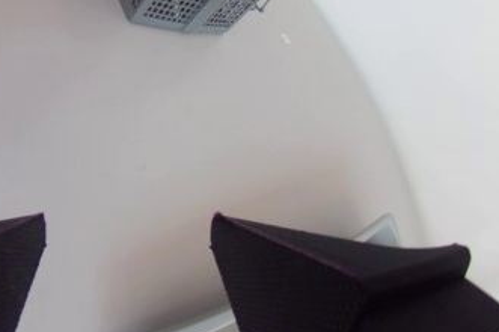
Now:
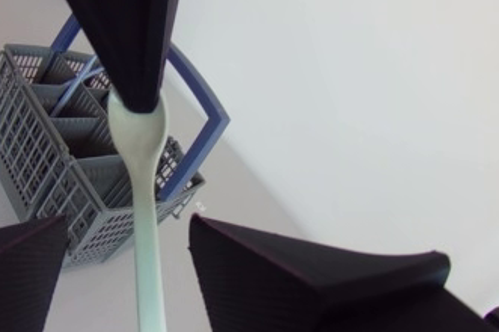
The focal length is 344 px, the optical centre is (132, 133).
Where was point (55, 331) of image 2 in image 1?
[121, 65]
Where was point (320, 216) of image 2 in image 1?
[400, 104]
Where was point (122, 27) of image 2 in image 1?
moved
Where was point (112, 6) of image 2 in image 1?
moved
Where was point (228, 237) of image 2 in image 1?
on the gripper
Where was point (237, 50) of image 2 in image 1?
out of view
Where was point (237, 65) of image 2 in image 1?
out of view
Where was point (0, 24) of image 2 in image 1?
out of view
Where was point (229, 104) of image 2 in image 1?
out of view
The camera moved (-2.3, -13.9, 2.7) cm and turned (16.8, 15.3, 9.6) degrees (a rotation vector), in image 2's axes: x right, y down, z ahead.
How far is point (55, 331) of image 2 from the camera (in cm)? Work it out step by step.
Match in image 1: (121, 65)
Lens distortion: too large to triangulate
Depth by eye ≈ 26.3 cm
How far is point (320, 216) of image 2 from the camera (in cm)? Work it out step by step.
Match in image 1: (400, 104)
Lens distortion: too large to triangulate
Depth by eye ≈ 65.7 cm
